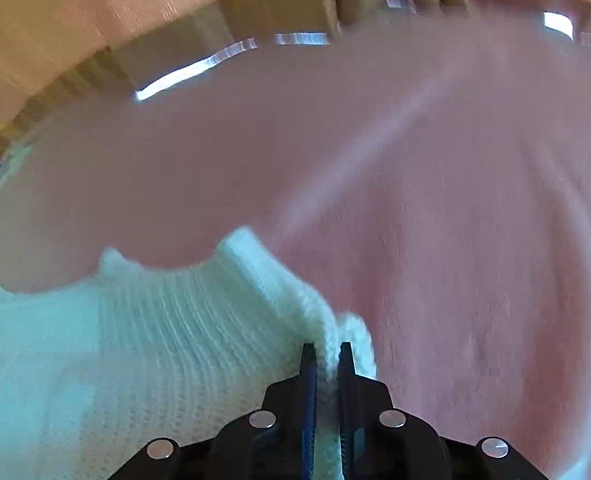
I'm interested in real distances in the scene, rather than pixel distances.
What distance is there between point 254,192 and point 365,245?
76mm

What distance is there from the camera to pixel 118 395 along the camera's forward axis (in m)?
0.143

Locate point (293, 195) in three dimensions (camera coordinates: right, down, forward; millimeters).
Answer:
(-1, -26, 188)

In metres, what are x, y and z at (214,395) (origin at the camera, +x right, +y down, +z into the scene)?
(-0.039, 0.070, 0.137)

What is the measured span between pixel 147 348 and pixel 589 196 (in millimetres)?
272

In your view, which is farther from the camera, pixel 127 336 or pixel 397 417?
pixel 127 336

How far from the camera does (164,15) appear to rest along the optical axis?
27.4 centimetres

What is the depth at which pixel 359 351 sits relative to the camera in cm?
12.6

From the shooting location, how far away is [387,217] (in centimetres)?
16.5

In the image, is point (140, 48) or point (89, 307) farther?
point (140, 48)

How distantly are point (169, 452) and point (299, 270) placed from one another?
0.109 meters

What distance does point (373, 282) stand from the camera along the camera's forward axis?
0.149 m

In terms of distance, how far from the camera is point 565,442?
0.271 ft

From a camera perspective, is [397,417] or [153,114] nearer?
[397,417]

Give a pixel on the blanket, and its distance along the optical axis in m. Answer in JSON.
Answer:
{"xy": [511, 236], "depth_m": 0.141}

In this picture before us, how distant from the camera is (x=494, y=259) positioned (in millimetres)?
138

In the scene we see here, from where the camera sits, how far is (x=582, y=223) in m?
0.132

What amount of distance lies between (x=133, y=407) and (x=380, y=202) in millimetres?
169
